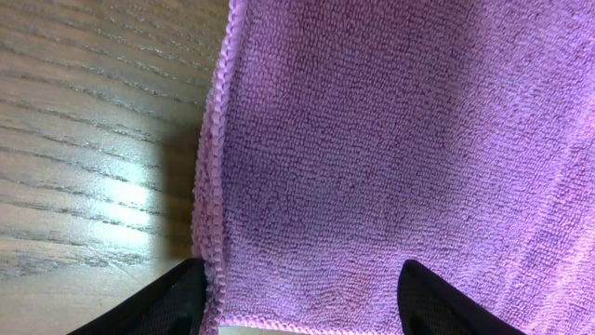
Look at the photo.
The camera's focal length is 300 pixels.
Depth-wise, along the approach, the cloth @ (397, 147) lies in front of the fingers by 3 cm.
Along its own axes, the gripper should go toward the cloth @ (397, 147) by 4 cm right and 3 cm up.
